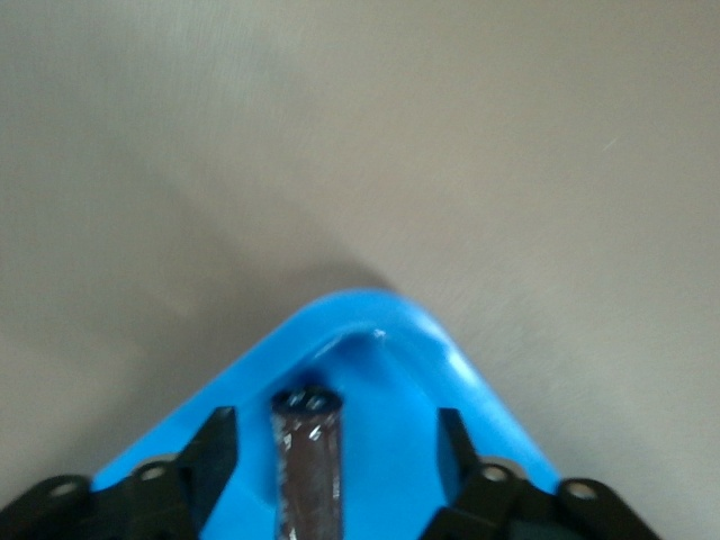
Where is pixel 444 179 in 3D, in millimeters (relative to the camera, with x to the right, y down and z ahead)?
(33, -39, 178)

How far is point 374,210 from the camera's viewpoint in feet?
0.584

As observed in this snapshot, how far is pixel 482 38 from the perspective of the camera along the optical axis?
0.559 feet

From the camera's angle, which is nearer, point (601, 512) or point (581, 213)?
point (601, 512)

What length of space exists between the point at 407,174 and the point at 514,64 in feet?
0.199

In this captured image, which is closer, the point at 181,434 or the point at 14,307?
the point at 181,434

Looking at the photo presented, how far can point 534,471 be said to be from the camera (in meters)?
0.165

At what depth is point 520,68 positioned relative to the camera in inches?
6.81

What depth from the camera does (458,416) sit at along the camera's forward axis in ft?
0.482

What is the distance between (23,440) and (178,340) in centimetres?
8.0

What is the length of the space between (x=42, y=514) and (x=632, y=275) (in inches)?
8.50

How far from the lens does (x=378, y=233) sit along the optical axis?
0.588ft

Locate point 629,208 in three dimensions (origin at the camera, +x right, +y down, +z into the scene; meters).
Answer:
(0.113, -0.028, 0.184)

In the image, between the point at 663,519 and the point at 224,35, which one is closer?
the point at 224,35

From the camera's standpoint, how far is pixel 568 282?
0.187 metres

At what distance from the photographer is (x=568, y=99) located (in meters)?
0.176

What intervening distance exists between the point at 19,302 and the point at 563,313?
0.227 meters
